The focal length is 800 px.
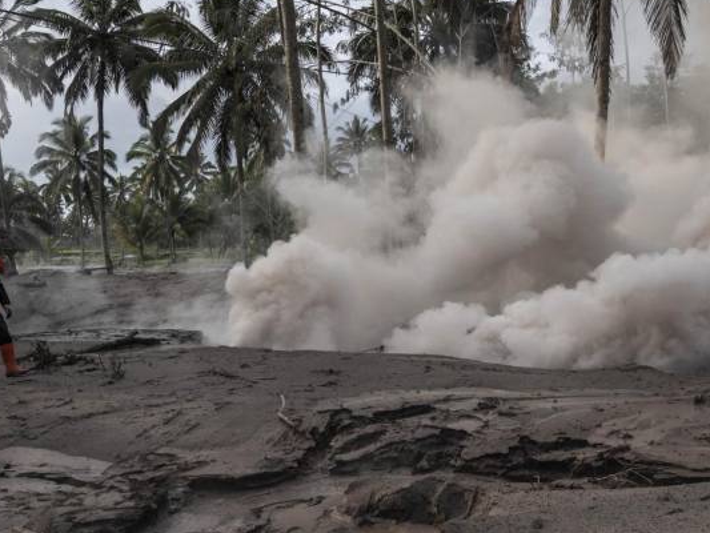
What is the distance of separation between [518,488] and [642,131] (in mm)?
20123

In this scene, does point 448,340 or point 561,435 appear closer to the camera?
point 561,435

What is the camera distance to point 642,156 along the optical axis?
1992 centimetres

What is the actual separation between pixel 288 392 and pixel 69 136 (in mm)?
42841

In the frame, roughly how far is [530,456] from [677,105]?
29551mm

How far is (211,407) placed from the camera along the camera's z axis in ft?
26.0

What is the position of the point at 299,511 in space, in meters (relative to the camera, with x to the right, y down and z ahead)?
(-0.38, 1.68, 5.56)

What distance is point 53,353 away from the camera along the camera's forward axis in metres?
12.6

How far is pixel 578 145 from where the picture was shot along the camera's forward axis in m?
13.6

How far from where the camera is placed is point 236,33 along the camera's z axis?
1075 inches

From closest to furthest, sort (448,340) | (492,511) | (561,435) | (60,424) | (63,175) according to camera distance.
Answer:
(492,511), (561,435), (60,424), (448,340), (63,175)

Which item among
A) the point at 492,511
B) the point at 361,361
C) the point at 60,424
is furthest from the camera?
the point at 361,361

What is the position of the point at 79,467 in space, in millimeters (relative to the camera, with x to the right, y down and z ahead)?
(-2140, 1564, 6422)

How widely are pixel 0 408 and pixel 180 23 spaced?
21378 mm

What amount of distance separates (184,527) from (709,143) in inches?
833

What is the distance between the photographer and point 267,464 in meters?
6.34

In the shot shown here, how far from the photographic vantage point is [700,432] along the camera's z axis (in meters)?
5.90

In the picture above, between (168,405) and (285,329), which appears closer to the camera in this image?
(168,405)

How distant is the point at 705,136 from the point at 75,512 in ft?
76.7

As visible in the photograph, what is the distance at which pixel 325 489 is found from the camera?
5909 mm

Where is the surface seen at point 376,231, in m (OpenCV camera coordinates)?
(0.47, -0.74, 16.88)

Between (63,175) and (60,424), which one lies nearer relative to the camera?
(60,424)

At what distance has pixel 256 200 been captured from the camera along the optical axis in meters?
34.8
